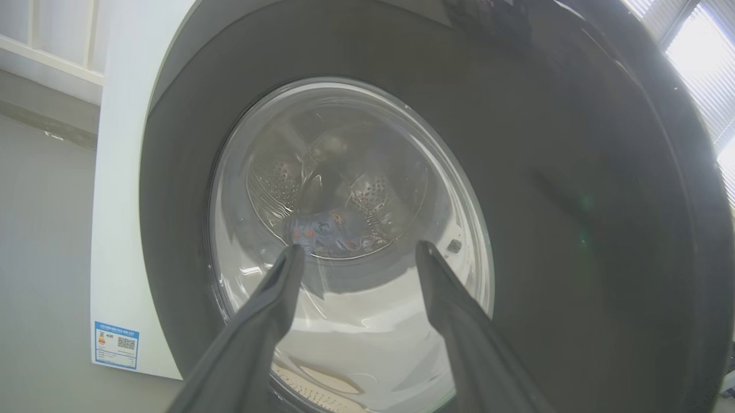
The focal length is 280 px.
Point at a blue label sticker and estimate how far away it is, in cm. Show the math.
Location: (116, 340)
Opposite edges: (95, 341), (137, 350)
Size in the image = √((137 - 95)² + (350 - 341)²) = 43 px
Actual size ≈ 6.6 cm
Distance = focal length · actual size / size in the image = 280 · 6.6 / 43 = 43.0 cm
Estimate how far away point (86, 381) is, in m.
0.430
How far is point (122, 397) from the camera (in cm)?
43.6
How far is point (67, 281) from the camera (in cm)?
54.3
